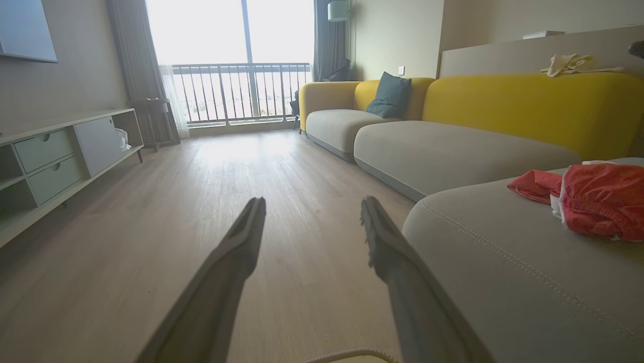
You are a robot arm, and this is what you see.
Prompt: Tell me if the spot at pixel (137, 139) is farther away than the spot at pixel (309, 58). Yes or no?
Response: No

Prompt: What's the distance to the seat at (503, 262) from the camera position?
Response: Around 0.4 meters

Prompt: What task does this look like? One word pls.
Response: Tidying

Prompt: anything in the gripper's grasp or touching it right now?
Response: Nothing, the jaws are open and empty.

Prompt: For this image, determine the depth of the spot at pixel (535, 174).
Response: Around 0.6 meters

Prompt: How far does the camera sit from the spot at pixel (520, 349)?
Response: Around 0.4 meters

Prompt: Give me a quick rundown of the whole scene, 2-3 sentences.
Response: A living room with a wood-look floor, a low cabinet with drawers along the left wall, and a yellow and grey sofa on the right. Some red fabric lies on the near seat, and a dark cushion rests further along the sofa. At the far end, a big bright window with curtains opens onto a railing.

